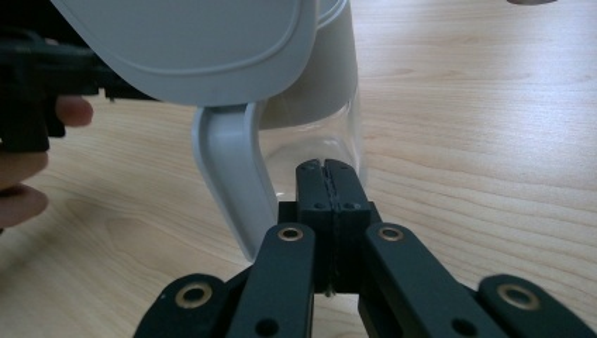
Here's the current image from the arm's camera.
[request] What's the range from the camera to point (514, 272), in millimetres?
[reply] 130 mm.
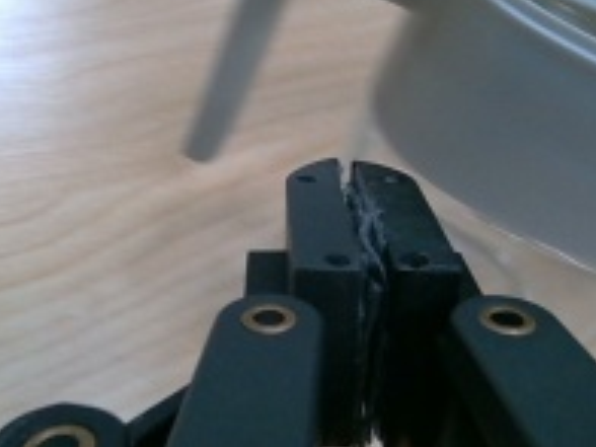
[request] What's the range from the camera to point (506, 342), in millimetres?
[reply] 71 mm.
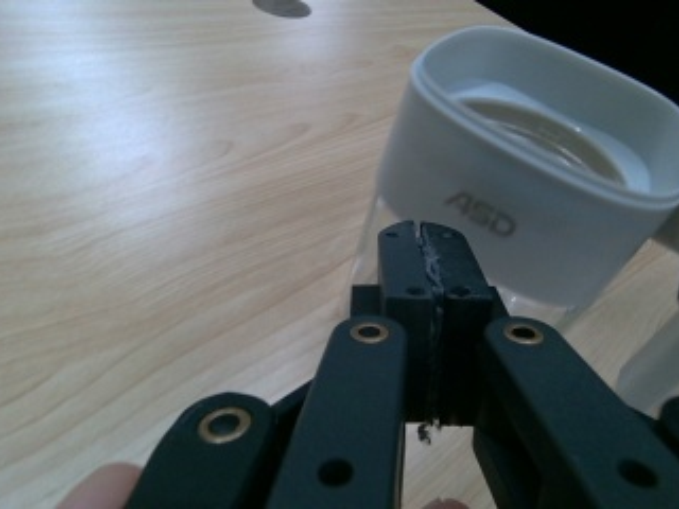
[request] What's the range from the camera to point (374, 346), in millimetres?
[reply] 72 mm.
